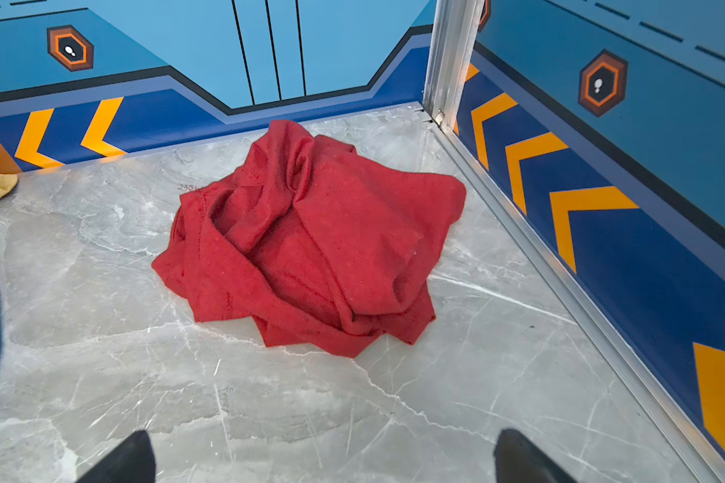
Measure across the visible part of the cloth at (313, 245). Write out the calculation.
Physical size: about 23.1 cm
Edge pixels: (181, 200), (425, 284)
Apparent size = sqrt((425 - 181)^2 + (284 - 200)^2) = 258 px
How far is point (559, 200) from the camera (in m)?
0.356
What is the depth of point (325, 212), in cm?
25.5
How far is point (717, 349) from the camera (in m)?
0.243
